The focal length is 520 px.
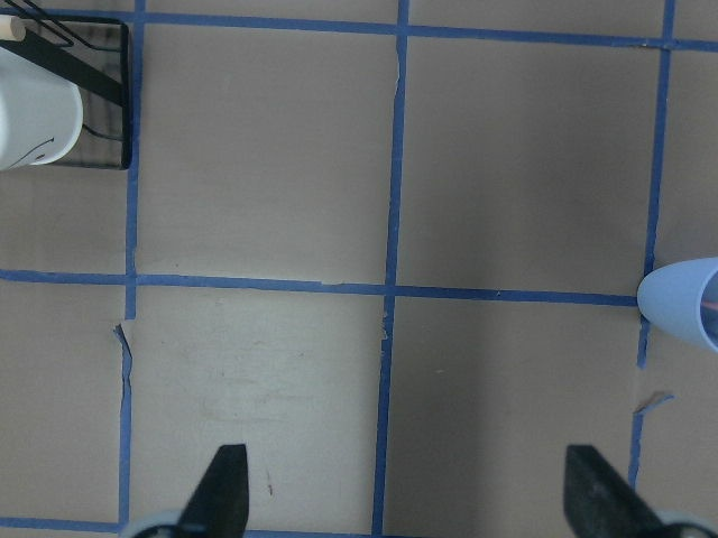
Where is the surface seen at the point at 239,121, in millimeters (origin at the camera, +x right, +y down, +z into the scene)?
(-112, -136, 474)

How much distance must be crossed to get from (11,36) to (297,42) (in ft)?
0.781

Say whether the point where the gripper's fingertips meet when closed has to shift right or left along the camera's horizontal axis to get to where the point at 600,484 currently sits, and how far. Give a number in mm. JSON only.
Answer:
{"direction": "right", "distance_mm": 44}

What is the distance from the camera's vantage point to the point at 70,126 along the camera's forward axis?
390 mm

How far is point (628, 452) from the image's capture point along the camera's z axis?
0.492m

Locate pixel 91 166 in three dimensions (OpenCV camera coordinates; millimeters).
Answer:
(-246, -95, 472)

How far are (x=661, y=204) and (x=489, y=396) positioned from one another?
23.8 centimetres

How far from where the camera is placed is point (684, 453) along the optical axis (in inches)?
19.41

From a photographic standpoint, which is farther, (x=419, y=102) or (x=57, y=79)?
(x=419, y=102)

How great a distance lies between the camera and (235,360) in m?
0.485

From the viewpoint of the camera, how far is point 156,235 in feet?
1.571

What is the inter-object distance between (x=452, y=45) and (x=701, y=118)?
0.784ft

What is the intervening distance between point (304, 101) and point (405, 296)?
7.92 inches

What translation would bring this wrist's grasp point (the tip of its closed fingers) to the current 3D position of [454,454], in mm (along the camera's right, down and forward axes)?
(75, 116, 331)

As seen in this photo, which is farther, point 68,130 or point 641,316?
point 641,316

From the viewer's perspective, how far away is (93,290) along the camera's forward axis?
48.1 cm

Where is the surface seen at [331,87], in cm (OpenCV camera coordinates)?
(-2.8, -16.7, 47.3)

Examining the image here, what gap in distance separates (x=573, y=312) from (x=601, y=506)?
0.389 meters

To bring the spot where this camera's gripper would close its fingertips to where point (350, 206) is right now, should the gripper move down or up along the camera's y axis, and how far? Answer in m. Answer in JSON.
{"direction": "up", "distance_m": 0.117}

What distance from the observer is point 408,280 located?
0.482m

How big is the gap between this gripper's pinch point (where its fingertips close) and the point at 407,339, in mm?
326

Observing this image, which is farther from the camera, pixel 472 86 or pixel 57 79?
pixel 472 86

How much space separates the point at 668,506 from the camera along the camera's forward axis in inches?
19.49

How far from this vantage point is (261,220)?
0.479 m

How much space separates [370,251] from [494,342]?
143mm
